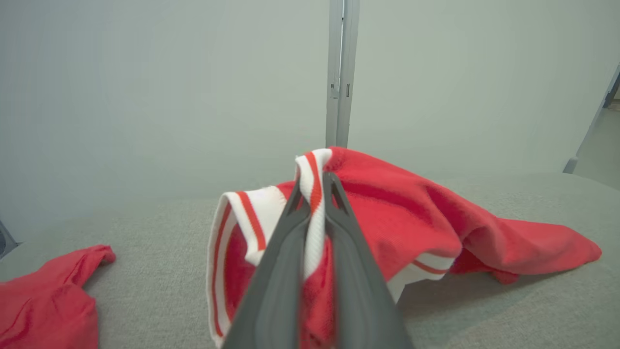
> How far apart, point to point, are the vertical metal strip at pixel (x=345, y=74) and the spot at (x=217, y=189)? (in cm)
~48.7 cm
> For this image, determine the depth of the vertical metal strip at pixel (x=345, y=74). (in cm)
~62.1 cm
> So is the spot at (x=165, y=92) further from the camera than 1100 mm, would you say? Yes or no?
No
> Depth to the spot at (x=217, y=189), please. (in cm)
~69.1 cm
